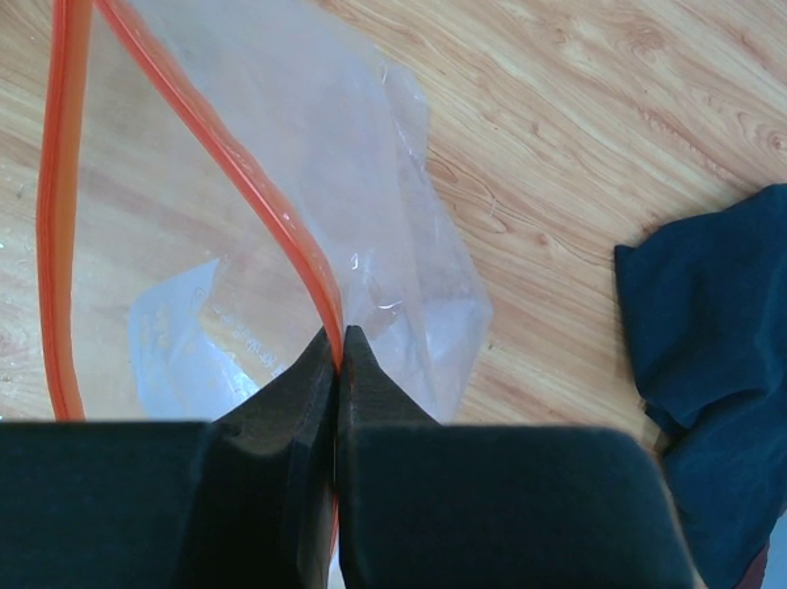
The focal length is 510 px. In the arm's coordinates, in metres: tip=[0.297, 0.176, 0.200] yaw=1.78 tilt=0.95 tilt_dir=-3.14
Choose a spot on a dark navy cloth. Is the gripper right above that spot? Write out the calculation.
Dark navy cloth: pixel (703, 287)
Going straight down, the gripper lands at: (275, 316)
Error right in the picture ~ 0.304 m
Error up in the picture ~ 0.019 m
Picture right, in the arm's axes = (cos(yaw), sin(yaw)) = (cos(1.78), sin(1.78)) = (-0.208, 0.978)
Picture up, in the arm's axes = (-sin(yaw), cos(yaw)) = (-0.978, -0.208)
Move = error right * picture right + error up * picture up = 0.304 * (-0.208, 0.978) + 0.019 * (-0.978, -0.208) = (-0.082, 0.293) m
Target = tip + move = (0.297, 0.176) + (-0.082, 0.293) = (0.215, 0.469) m
Distance to move = sqrt((-0.082)**2 + 0.293**2) = 0.304 m
Lined up (within 0.02 m)? 0.304 >= 0.02, so no
